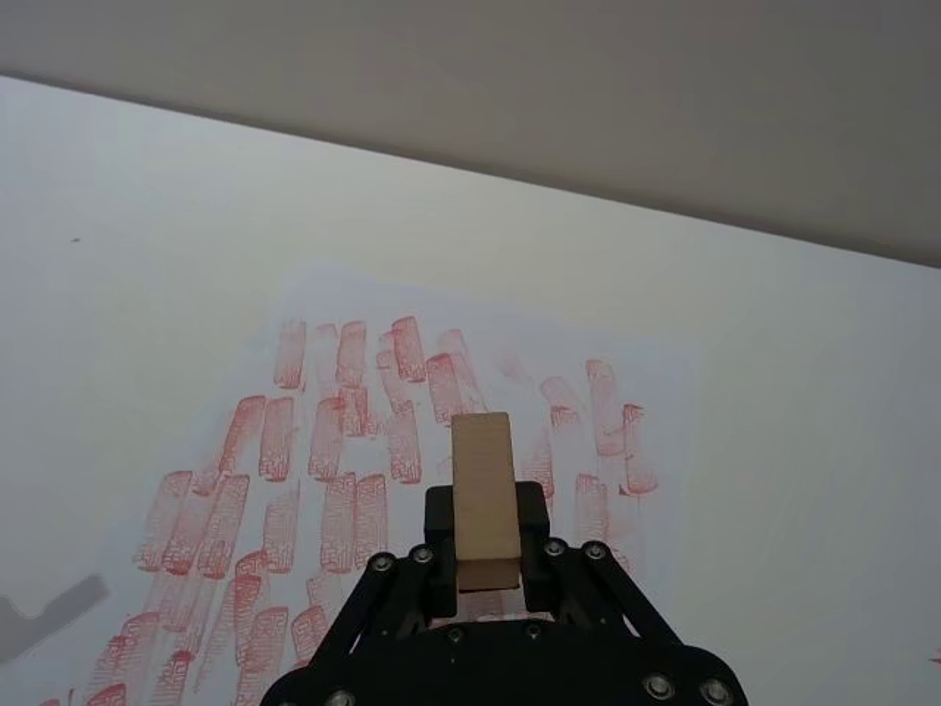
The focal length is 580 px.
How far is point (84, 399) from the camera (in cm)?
26.4
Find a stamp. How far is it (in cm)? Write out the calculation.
Pixel: (484, 468)
Edge pixels: (479, 414), (490, 590)
Size in the image = sqrt((490 - 479)**2 + (590 - 414)**2) = 176 px
True size ~ 4.9 cm
Depth = focal length * true size / size in the image = 580 * 4.9 / 176 = 16.1 cm
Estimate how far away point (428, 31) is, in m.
0.315
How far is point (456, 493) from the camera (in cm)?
16.1
